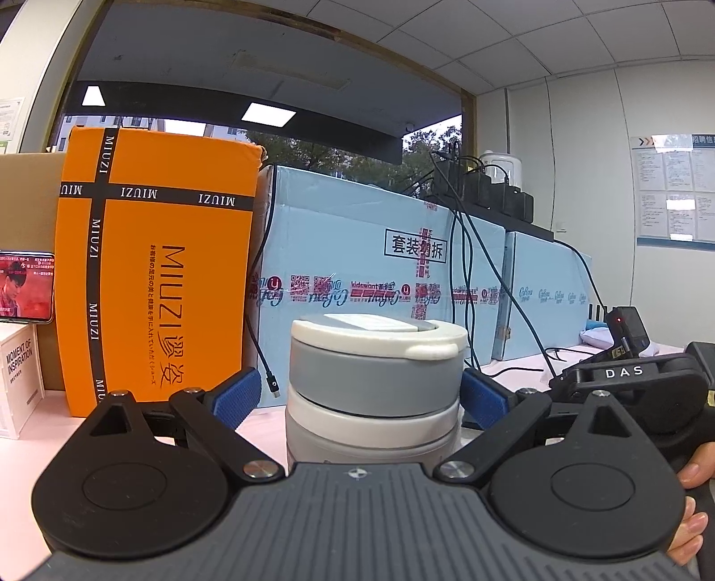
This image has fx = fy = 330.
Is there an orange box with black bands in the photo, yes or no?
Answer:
Yes, there is.
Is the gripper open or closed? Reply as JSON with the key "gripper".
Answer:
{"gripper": "open"}
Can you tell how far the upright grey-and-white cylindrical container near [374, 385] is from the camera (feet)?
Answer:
0.3
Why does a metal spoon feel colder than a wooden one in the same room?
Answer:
Metal conducts heat away from your hand faster than wood does.
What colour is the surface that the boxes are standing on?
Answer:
Pale pink
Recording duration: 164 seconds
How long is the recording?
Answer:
164 seconds
